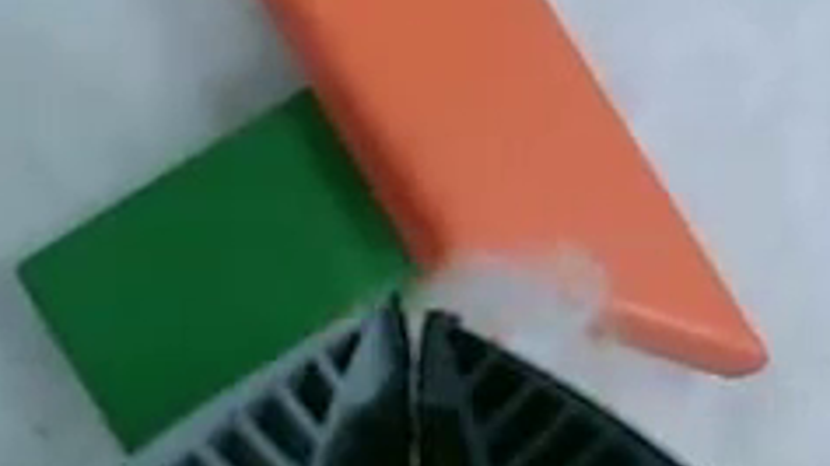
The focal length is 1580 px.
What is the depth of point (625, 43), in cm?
16.5
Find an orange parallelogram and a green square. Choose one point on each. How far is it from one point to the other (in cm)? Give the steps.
Orange parallelogram: pixel (467, 96), depth ≈ 15.0 cm
Green square: pixel (204, 275), depth ≈ 15.0 cm
Offset across the image ≈ 3.0 cm
Depth offset = 15.0 − 15.0 = 0.0 cm
Total distance = √(offset across the image² + depth offset²) = √(3.0² + 0.0²) = 3.0 cm
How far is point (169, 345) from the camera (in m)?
0.149
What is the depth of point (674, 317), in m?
0.151
